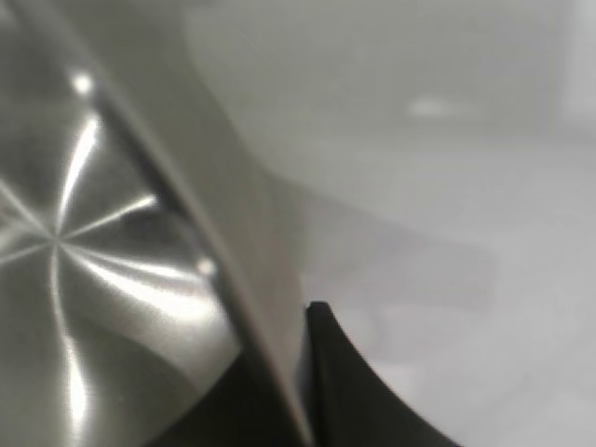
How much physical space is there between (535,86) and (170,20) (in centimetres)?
13.6

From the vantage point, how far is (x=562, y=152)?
16.2 centimetres

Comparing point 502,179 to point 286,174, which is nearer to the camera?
point 502,179

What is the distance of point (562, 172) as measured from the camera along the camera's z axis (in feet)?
0.537

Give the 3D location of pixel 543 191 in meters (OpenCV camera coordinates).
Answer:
(0.084, -0.008, 0.167)

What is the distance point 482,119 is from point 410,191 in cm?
3.6

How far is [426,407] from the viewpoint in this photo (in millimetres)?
208

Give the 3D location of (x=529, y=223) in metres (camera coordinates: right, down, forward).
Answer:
(0.082, 0.004, 0.172)

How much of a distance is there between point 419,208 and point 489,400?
0.087 metres

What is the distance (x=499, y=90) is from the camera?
162 millimetres

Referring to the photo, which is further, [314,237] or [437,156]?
[314,237]

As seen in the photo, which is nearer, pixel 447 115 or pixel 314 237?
pixel 447 115

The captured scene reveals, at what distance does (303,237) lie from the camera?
201 millimetres

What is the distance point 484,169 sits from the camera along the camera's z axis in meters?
0.171

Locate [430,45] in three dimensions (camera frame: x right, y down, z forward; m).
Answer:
(0.044, -0.057, 0.164)

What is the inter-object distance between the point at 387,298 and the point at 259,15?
12.2 cm

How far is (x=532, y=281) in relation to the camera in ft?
0.584

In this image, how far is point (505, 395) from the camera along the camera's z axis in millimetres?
195

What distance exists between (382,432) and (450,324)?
13.3 centimetres

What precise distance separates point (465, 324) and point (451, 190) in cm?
5.5

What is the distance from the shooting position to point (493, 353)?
0.191 meters
